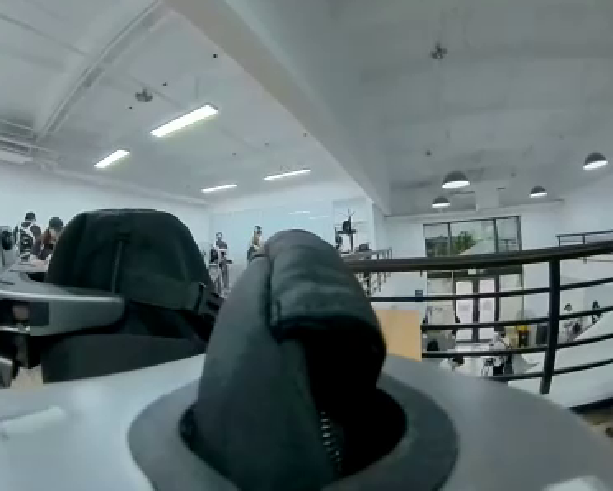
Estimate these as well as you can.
Camera-to-point at <333, 124> range? 2.16 metres
Is the point at <213, 12> more remote from the camera than the point at <86, 201>? no
How far is the point at <290, 221> from the point at <86, 60>? 5.77 metres
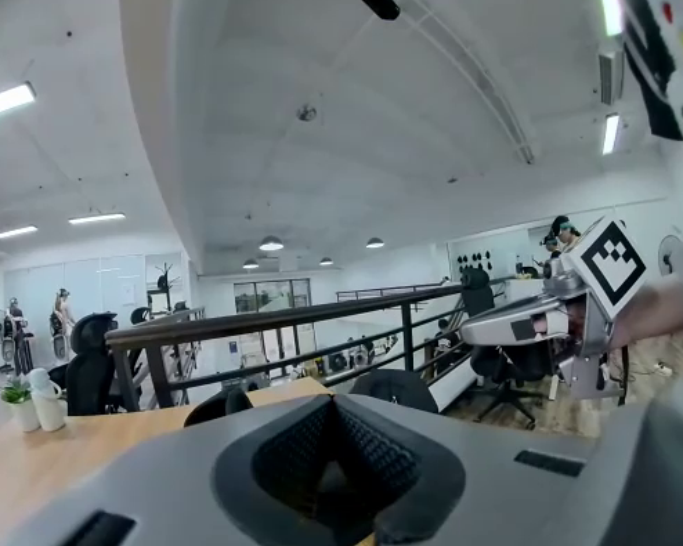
Camera-to-point at <422, 145> range? 3.73 metres
Is the point at <311, 118> more remote from the camera than the point at <390, 202>? no
How far is the point at <159, 263> from the point at <403, 260>? 7.76 metres
